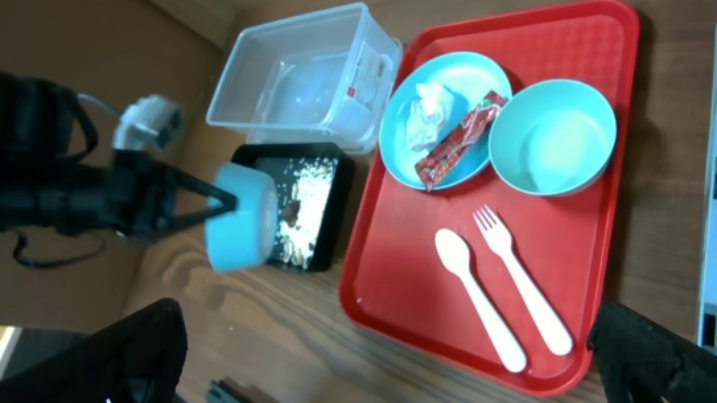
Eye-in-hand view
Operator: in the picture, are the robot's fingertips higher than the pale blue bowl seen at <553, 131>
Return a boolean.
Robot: False.
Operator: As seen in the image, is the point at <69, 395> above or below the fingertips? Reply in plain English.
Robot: In the image, the point at <69, 395> is below the fingertips.
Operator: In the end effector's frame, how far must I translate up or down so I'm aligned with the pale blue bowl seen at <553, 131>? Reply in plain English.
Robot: The up/down move of the end effector in its own frame that lines it up with the pale blue bowl seen at <553, 131> is 0.085 m down.
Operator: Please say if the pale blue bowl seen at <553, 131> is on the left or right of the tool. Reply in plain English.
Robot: Relative to my fingers, the pale blue bowl seen at <553, 131> is on my right.
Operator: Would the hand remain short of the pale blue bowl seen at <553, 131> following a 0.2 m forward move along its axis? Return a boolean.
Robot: true
